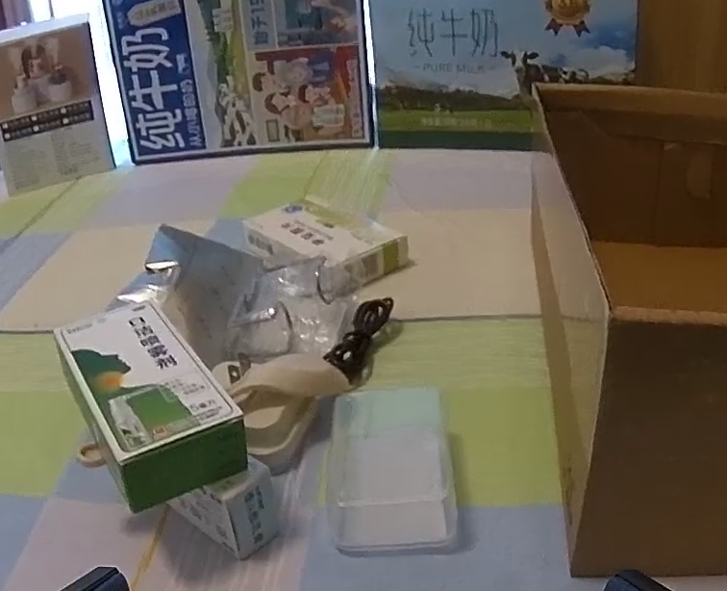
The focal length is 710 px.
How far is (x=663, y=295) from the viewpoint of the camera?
483 mm

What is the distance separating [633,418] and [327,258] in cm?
30.5

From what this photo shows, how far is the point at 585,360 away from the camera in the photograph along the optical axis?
265 millimetres

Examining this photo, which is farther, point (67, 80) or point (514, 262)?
point (67, 80)

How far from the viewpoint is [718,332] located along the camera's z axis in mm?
215

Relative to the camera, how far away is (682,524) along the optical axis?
257mm

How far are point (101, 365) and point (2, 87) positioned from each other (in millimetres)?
553

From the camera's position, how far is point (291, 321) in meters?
0.46

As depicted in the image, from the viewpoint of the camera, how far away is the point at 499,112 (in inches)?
28.73

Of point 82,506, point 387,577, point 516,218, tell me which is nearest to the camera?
point 387,577

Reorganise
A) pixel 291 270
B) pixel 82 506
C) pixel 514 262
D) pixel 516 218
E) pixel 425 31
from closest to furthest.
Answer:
pixel 82 506 → pixel 291 270 → pixel 514 262 → pixel 516 218 → pixel 425 31

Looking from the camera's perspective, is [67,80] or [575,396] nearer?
[575,396]

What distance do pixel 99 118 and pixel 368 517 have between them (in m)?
0.62

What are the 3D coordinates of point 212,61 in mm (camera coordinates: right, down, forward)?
(-161, -256, 737)

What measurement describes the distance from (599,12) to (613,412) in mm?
550

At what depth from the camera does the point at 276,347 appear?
0.45 meters

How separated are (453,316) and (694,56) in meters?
0.57

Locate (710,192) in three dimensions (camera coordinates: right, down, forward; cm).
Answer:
(26.9, -8.8, 51.4)

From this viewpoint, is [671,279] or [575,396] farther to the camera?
[671,279]

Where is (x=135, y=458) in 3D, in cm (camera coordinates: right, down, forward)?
(-9.0, 6.2, 26.6)

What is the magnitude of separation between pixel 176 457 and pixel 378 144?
0.56 metres

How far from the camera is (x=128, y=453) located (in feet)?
0.88

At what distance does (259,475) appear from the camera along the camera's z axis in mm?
301
